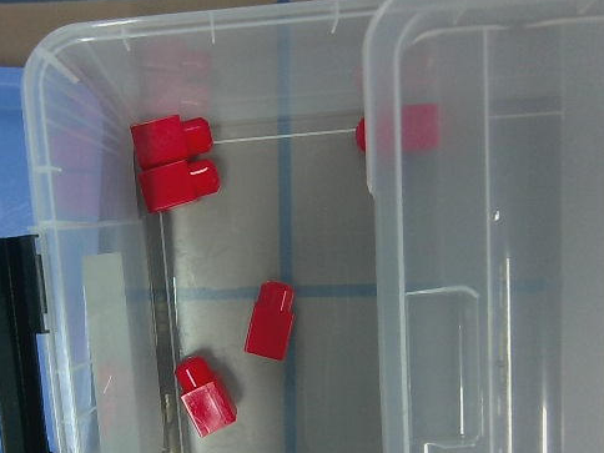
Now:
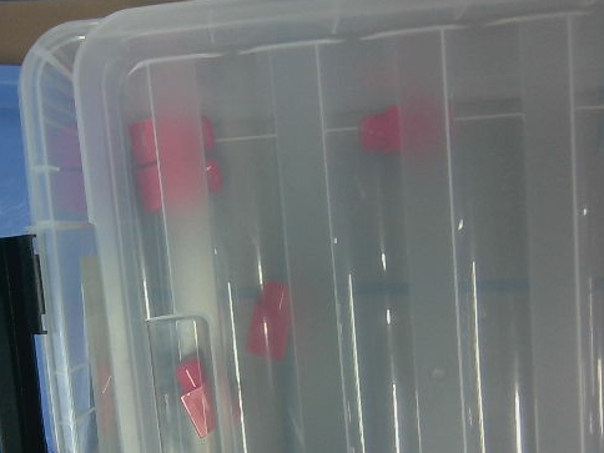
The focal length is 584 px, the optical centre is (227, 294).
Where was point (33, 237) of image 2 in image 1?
[35, 237]
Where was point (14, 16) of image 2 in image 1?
[16, 18]
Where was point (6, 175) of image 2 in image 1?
[8, 176]
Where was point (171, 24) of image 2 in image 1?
[172, 26]
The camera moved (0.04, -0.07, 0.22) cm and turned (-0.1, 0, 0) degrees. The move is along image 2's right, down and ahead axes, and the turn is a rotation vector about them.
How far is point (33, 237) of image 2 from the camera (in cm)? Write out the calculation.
Match in image 1: (35, 237)
Lens distortion: small
Without the rotation = (35, 237) rotated by (0.1, 0, 0) degrees = (35, 236)
Shift in x = 35 - 33 = 2 px, too small to triangulate
Depth by eye ≈ 30.7 cm
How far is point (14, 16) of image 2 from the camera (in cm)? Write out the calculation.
Match in image 1: (16, 18)
Lens distortion: small
Without the rotation = (16, 18) rotated by (0.1, 0, 0) degrees = (16, 17)
Shift in x = 16 - 14 = 2 px, too small to triangulate
Depth by eye ≈ 46.0 cm
